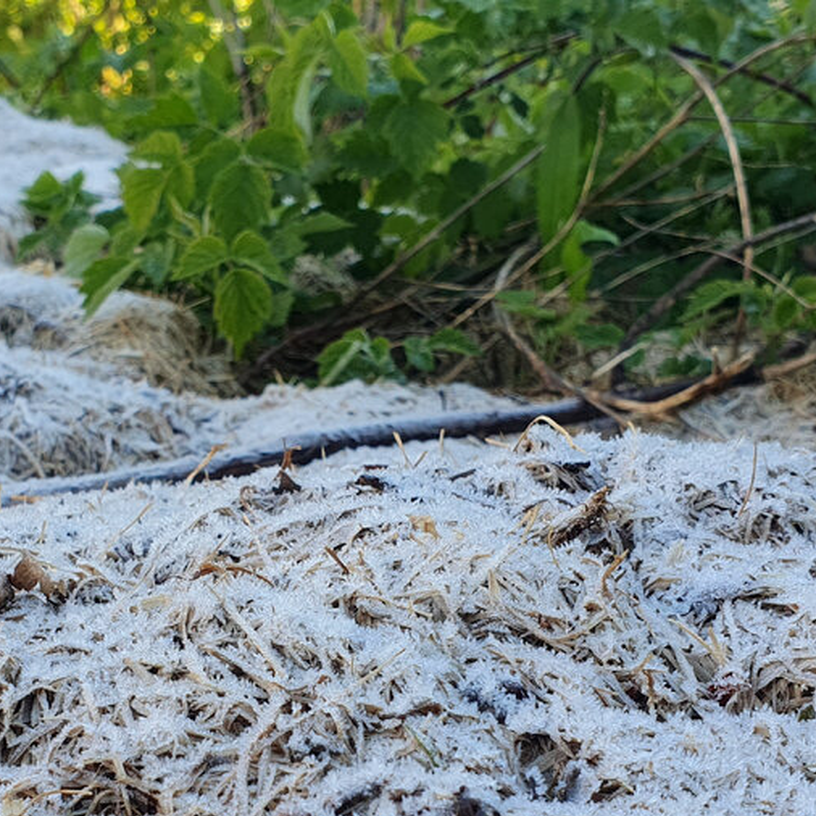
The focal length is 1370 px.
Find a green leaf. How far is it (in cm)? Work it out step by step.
Position in the image: (560, 170)
Edge pixels: (552, 241), (566, 97)
Apparent size = sqrt((566 - 552)^2 + (241 - 97)^2) = 145 px
Real size: about 12.8 cm
Distance from the camera = focal length * real size / apparent size = 1370 * 12.8 / 145 = 120.9 cm
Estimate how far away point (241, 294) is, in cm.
121.2
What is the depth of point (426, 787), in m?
0.625
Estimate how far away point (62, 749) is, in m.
0.691
